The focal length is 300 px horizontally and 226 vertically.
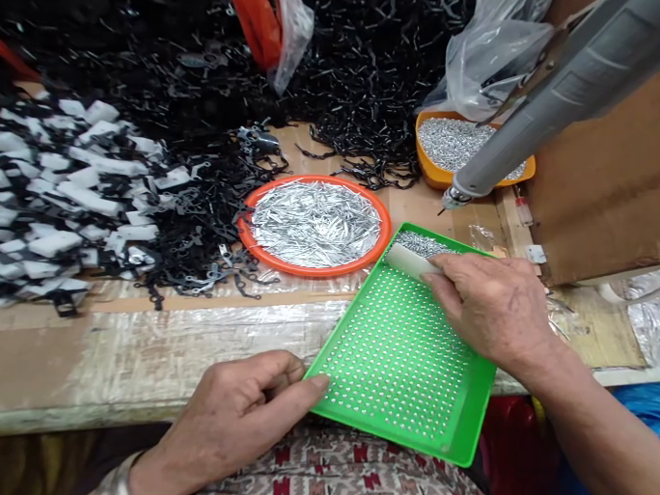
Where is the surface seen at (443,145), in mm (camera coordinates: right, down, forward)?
(135, -158, 361)

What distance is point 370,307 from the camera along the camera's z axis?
0.286m

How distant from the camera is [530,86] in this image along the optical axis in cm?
15.9

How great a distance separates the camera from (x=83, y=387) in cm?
25.8

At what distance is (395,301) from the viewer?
0.293 metres

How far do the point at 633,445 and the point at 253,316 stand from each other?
0.320 meters

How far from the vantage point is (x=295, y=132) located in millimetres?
422

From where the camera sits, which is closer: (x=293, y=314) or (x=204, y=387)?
(x=204, y=387)

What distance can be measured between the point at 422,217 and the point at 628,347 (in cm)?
33.0

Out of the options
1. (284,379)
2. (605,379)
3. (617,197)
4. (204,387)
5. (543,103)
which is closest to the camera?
(543,103)

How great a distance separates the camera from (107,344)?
277 millimetres

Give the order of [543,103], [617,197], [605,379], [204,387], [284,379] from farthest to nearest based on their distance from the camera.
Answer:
1. [605,379]
2. [617,197]
3. [284,379]
4. [204,387]
5. [543,103]

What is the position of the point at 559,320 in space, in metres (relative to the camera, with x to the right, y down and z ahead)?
(0.275, 0.116, 0.324)

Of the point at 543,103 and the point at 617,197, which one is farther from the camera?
the point at 617,197

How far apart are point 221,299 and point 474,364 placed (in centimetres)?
25.5

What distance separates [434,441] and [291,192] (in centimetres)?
33.9

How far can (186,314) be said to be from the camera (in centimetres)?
29.1

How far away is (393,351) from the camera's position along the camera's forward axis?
26.2 cm

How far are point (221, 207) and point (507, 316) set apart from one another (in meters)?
0.290

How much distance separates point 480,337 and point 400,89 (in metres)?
0.412

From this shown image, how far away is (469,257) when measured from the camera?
233 millimetres

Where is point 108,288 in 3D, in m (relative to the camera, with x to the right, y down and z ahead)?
(-0.205, 0.052, 0.303)
